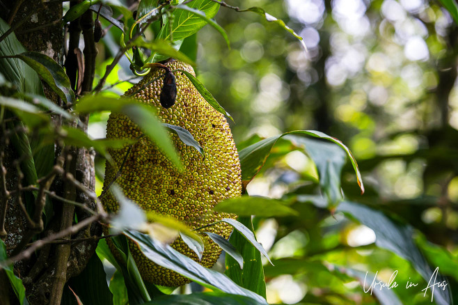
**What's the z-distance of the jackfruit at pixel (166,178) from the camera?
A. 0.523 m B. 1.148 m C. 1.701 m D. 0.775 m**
B

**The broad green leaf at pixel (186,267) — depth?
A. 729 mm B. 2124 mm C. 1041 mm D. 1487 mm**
C

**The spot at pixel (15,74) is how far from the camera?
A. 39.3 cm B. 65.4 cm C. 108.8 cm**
C

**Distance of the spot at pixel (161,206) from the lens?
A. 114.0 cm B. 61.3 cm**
A

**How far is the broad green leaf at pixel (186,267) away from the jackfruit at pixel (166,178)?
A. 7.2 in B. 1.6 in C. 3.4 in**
A

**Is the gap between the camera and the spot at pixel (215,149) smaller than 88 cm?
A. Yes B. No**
B

